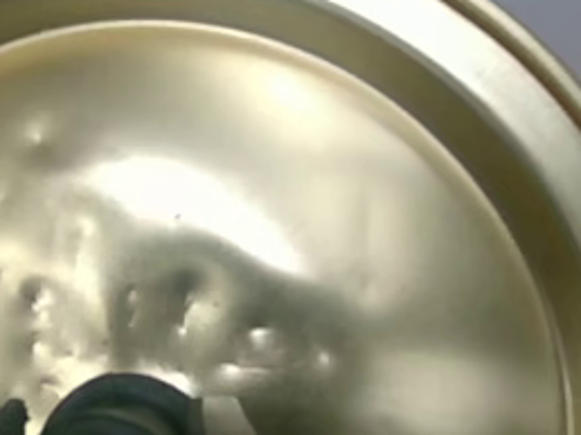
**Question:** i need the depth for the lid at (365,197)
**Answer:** 143 millimeters

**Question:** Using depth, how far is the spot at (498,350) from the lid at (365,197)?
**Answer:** 32 millimeters

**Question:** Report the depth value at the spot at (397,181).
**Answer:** 143 millimeters

